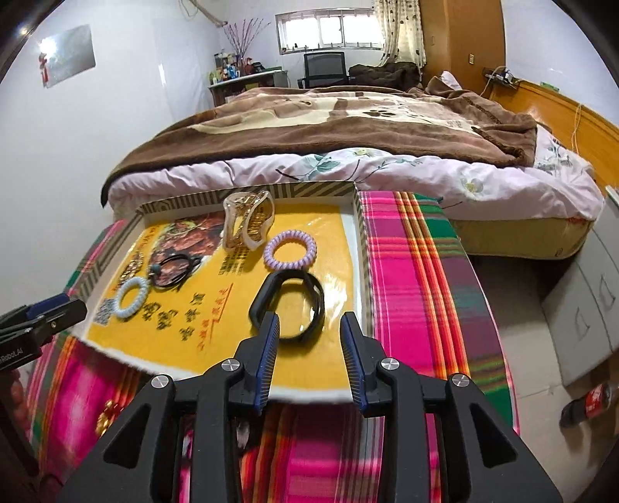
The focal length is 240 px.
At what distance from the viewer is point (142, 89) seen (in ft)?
3.520

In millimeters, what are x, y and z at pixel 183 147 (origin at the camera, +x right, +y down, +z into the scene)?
(-422, -383, 664)

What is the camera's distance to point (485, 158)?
1.642 feet

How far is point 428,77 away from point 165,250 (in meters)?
2.578

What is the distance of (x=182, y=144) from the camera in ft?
2.228

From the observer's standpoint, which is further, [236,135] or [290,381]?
[236,135]

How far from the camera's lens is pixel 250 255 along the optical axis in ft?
0.782

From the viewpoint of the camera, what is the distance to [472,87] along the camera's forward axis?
112.2cm

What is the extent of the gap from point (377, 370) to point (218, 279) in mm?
183

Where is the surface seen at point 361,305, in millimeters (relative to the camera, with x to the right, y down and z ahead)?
(43, 37, 188)

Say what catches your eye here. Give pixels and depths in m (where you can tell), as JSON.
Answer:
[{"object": "brown blanket", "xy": [348, 128], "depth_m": 0.669}, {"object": "dark bottle", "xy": [588, 402]}, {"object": "black band", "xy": [263, 294]}, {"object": "plaid cloth", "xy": [410, 271], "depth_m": 0.208}, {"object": "grey cabinet", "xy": [580, 310]}]

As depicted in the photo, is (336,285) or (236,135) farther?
(236,135)

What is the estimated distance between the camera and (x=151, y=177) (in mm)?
571

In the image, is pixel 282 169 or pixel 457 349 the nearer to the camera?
pixel 457 349

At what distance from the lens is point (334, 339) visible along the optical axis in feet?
0.559

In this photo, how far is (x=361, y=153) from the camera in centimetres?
50.2

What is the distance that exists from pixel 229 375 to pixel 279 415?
9.2cm

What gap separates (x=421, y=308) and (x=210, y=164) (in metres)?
0.612
